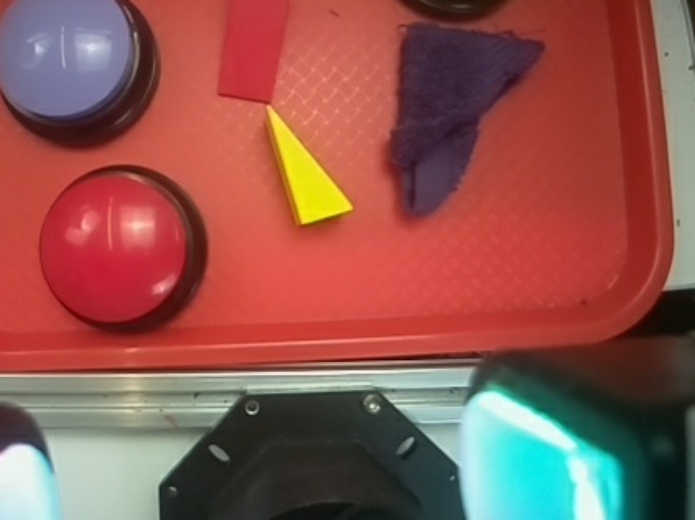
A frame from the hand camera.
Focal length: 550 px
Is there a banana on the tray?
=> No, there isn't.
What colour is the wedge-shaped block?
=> The wedge-shaped block is yellow.
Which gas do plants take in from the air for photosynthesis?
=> Plants take in carbon dioxide for photosynthesis.
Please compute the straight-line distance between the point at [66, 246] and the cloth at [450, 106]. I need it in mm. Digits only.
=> 201
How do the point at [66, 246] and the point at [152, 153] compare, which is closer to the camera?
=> point at [66, 246]
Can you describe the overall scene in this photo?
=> A shallow tray with a textured surface holds two round domed buttons, a piece of folded cloth and a couple of blocks. Below it are a metal rail and a black angular part with screw holes. Blurry gripper parts show at the bottom corners.
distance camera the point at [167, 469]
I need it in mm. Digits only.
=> 279
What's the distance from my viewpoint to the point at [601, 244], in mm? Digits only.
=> 322
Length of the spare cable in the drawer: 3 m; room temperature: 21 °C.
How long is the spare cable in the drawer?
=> 3 m.
